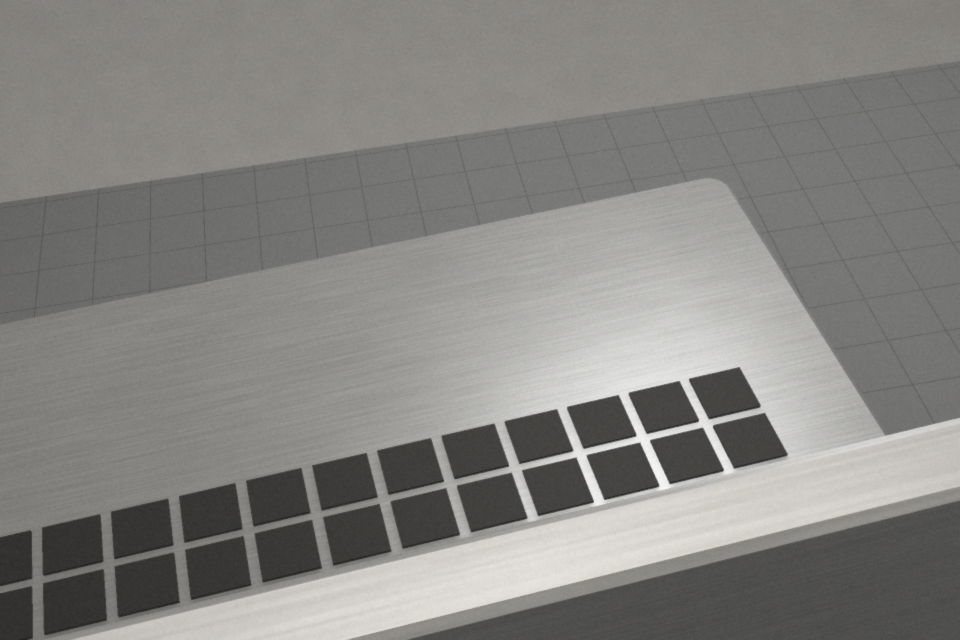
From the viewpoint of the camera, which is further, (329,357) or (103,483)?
(329,357)

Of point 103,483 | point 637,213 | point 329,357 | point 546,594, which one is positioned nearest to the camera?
point 546,594

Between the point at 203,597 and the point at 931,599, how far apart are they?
23.3 cm

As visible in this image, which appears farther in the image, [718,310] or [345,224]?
[345,224]

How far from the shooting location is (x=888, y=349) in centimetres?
41.2

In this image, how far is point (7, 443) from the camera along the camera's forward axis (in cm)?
38.7

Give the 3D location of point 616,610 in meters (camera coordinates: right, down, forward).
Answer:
(0.013, 0.028, 0.124)

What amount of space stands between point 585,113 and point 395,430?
1.36 metres

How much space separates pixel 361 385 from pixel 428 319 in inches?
1.32

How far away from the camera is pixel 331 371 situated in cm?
40.1

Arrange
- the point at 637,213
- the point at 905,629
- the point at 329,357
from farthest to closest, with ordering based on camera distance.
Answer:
the point at 637,213 > the point at 329,357 > the point at 905,629

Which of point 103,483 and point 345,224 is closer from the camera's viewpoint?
point 103,483

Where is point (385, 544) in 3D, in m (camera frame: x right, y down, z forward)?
(-0.025, 0.060, 0.353)

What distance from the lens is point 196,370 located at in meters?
0.40

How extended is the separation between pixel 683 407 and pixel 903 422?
68mm

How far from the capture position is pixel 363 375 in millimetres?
399

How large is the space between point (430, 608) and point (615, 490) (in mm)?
250

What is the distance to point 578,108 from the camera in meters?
1.70

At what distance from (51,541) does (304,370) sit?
0.292 feet

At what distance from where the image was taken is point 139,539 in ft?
1.18

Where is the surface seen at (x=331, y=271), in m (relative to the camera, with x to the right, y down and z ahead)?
(-0.049, -0.016, 0.433)

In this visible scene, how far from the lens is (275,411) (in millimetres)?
390

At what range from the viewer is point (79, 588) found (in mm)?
348
